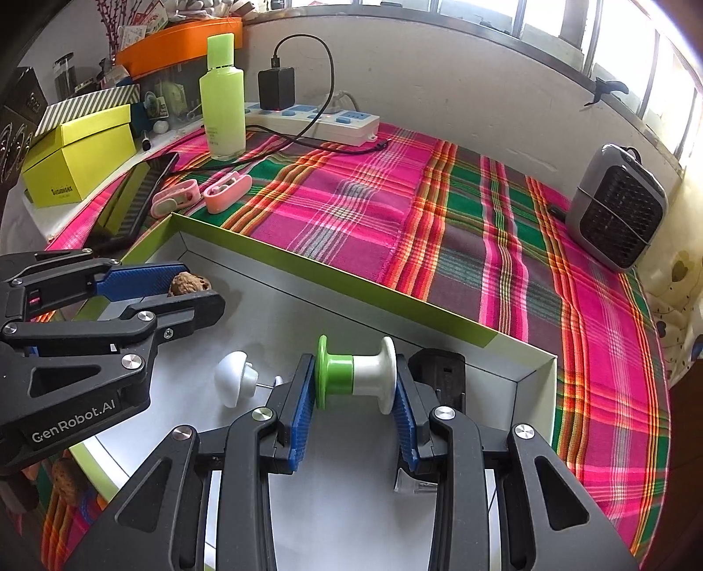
Prompt: How far does the camera sit from pixel x=476, y=246?
Response: 19.7 cm.

Prompt: From where the camera sits, does pixel x=234, y=250 lie nearer than pixel x=359, y=260? (yes/no)
Response: Yes.

Prompt: What is the range offset of pixel x=283, y=187 behind pixel x=190, y=430?
Response: 16.1 cm.

Prompt: What's the distance between pixel x=476, y=246 and pixel x=475, y=308?
Response: 6.3 cm.

Prompt: From where the camera is, is pixel x=475, y=308 the more distant one compared to pixel x=490, y=363? (yes/no)
Response: Yes.

